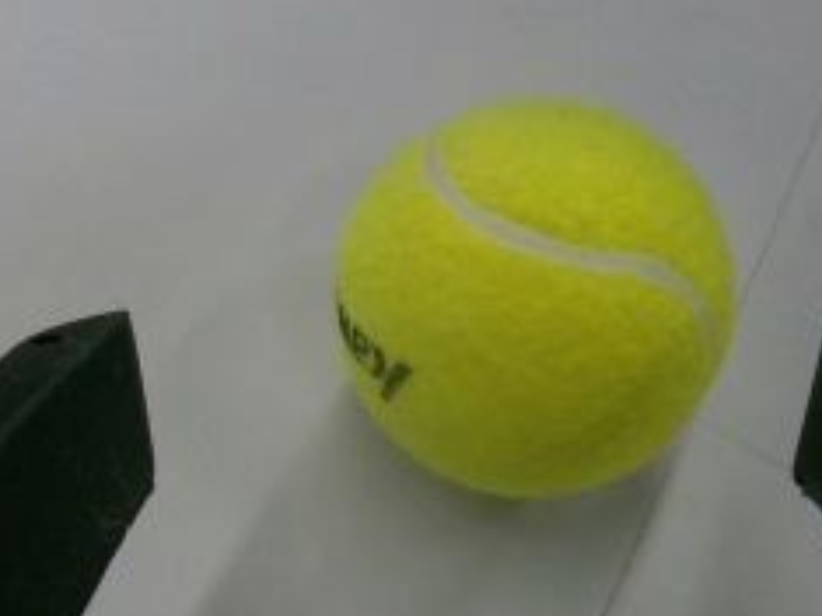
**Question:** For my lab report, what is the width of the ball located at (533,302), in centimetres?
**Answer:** 6.0 cm

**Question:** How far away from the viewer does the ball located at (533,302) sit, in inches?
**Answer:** 4.0 in

